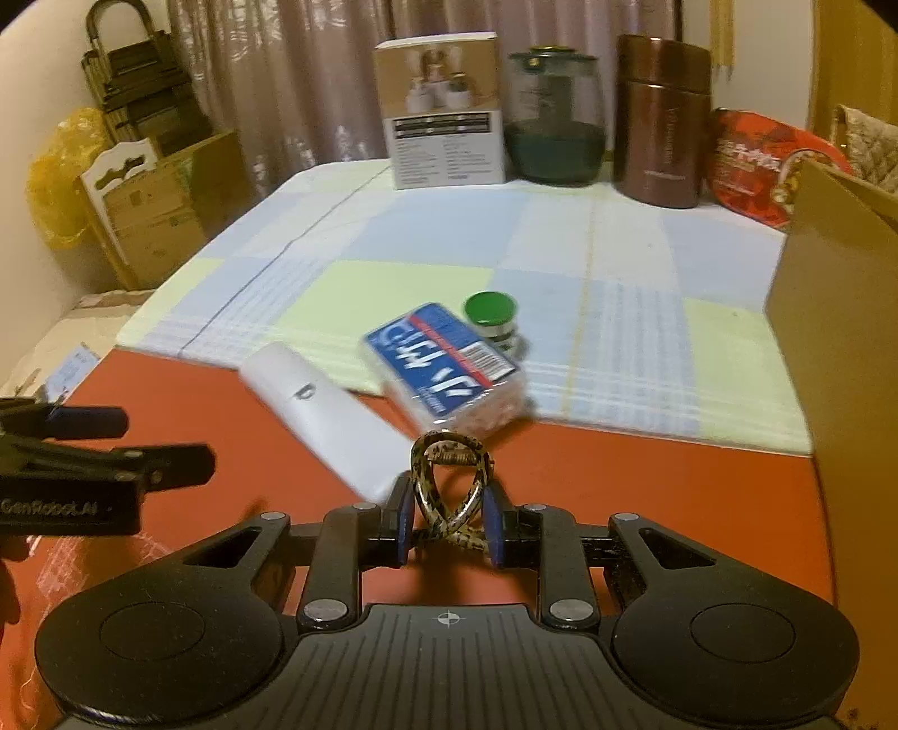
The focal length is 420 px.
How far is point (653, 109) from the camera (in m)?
0.32
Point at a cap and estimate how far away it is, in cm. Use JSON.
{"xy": [490, 309], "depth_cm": 23.2}
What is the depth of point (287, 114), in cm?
127.0
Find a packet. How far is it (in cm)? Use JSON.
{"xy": [444, 360], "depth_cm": 20.7}
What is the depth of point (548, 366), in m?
0.24
